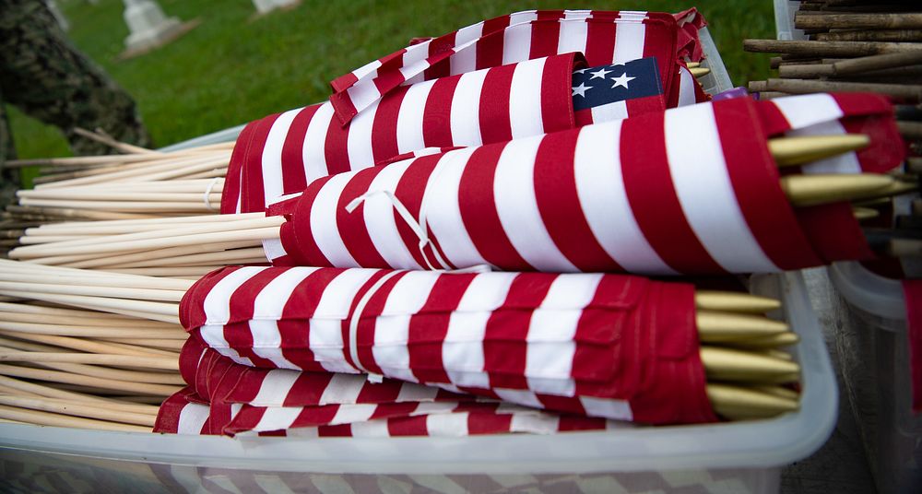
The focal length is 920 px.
Depth reading at the bundle of flags @ (475, 235)? Roughly is fine.
50 cm
Estimate the camera's range to the white stripe @ (709, 191). Roughly is fine.
42 cm
What depth does the camera see the point at (889, 1) at? Roughly is fine.
59 cm
Measure the white stripe @ (709, 191) to the point at (503, 213), straight line. Roughly is fine.
11 cm
what is distance of the brass flag pole tip @ (833, 187) to the camera
Roughly is fine.
40 cm
Need the closer of the red and white striped fabric @ (596, 200) and the blue canton with white stars to the camera.
The red and white striped fabric
